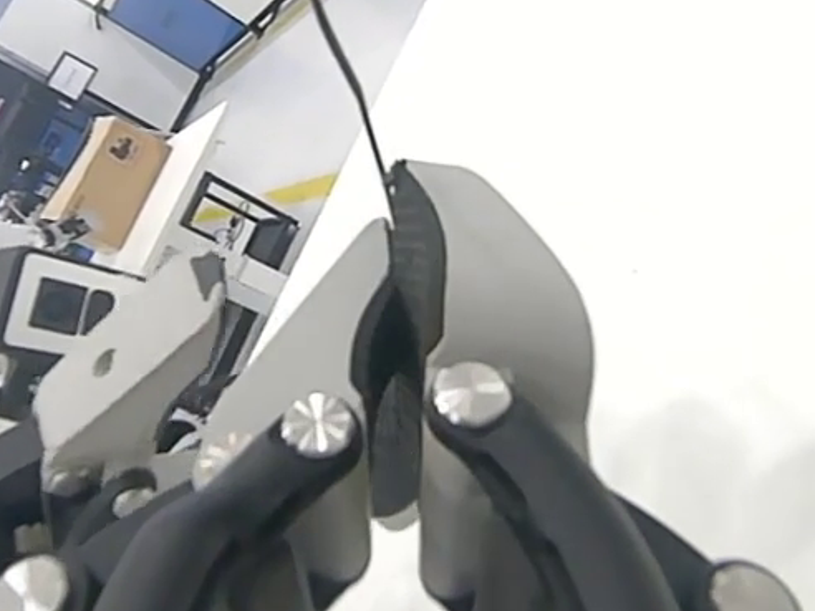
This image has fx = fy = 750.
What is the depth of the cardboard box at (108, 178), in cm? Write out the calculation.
Physical size ≈ 28.0 cm
Opposite edges: (86, 222), (135, 126)
Apparent size = sqrt((135 - 86)^2 + (222 - 126)^2) = 108 px
Depth = focal length * physical size / apparent size = 750 * 28.0 / 108 = 194.4 cm
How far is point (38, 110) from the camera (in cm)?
369.2
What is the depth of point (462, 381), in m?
0.089
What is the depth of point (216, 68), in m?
4.928
